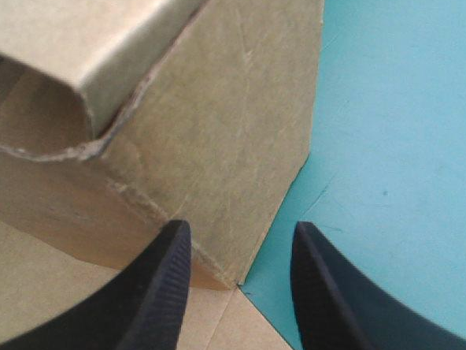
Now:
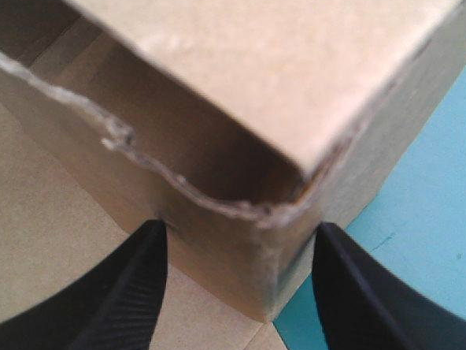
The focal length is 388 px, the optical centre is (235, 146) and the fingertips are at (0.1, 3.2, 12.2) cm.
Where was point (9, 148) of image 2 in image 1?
out of view
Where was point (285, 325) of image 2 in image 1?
[252, 289]
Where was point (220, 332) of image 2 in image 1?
[196, 310]
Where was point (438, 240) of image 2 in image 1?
[365, 183]
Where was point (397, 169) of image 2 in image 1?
[317, 130]
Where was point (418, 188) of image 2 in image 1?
[341, 143]
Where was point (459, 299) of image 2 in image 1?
[392, 230]
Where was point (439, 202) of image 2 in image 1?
[361, 150]
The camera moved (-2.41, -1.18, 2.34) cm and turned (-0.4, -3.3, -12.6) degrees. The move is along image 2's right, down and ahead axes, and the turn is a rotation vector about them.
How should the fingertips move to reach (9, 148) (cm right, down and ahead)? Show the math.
In image 1: out of view, so can't triangulate
Estimated depth ≈ 30.0 cm
Right of the camera ≈ -17.3 cm
Down from the camera ≈ 0.2 cm
From the fingertips = (right, down, depth) - fingertips = (-17.3, 0.2, 30.0) - (0.1, 3.2, 12.2) = (-17.4, -3.0, 17.8) cm
Would closing now pinch that exact spot? no
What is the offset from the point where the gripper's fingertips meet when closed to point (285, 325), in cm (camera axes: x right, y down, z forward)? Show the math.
In image 1: (252, 289)
Lens distortion: small
With the camera's turn undone = (252, 289) rotated by (0.4, 3.3, 12.6) degrees = (243, 289)
Parallax in x = 243 - 285 = -42 px
Pixels from centre = 243 - 235 = 8 px
Depth = (focal length × move right - pixels from centre × move ahead) / parallax = (388 × (-2.41) - 8 × 2.34) / (-42) = (-935.08 - 18.72) / (-42) = -953.8 / (-42) = 22.7 cm
Right of the camera = (x - centre x) × depth / focal length = (285 - 235) × 22.7 / 388 = 2.9 cm
Down from the camera = (y - centre y) × depth / focal length = (325 - 146) × 22.7 / 388 = 10.5 cm
From the fingertips = (right, down, depth) - fingertips = (2.9, 10.5, 22.7) - (0.1, 3.2, 12.2) = (2.8, 7.3, 10.5) cm
Would closing now pinch that exact spot? no
